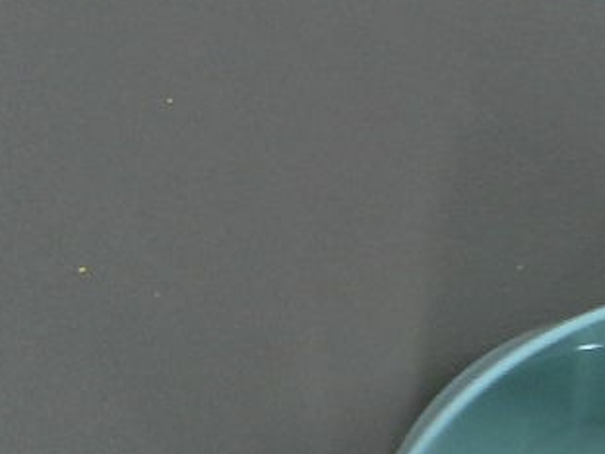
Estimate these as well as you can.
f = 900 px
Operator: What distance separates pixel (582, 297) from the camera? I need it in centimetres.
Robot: 18.8 cm.
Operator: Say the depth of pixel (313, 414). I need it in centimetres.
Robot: 18.6 cm.
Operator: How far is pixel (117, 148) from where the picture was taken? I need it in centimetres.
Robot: 18.1 cm.
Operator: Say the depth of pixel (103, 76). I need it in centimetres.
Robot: 18.0 cm.
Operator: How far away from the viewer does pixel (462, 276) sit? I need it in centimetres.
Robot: 18.6 cm.
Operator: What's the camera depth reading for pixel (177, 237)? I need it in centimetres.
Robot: 18.3 cm.
